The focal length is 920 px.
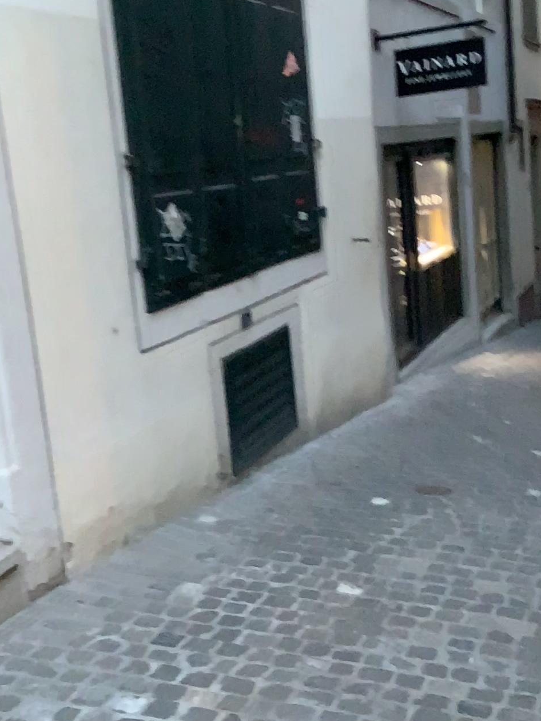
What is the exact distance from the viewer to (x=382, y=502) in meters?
4.38

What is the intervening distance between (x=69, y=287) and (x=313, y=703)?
69.8 inches

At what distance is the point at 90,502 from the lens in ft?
12.0

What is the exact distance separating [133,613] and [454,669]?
109cm

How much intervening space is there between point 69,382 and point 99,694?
4.12ft

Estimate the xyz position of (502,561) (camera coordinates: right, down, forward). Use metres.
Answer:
(0.89, 0.78, 3.60)

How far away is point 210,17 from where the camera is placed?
14.7ft

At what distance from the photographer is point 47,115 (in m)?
3.34

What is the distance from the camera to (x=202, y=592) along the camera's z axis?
3.33 metres

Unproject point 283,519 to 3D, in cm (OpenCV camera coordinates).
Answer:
(6, 71, 416)

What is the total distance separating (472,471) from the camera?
481 cm

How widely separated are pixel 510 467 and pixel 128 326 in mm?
2209

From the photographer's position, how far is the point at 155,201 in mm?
4050

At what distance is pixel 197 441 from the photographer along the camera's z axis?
175 inches

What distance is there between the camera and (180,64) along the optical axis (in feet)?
13.8

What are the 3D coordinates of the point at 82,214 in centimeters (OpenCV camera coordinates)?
(-74, -57, 355)
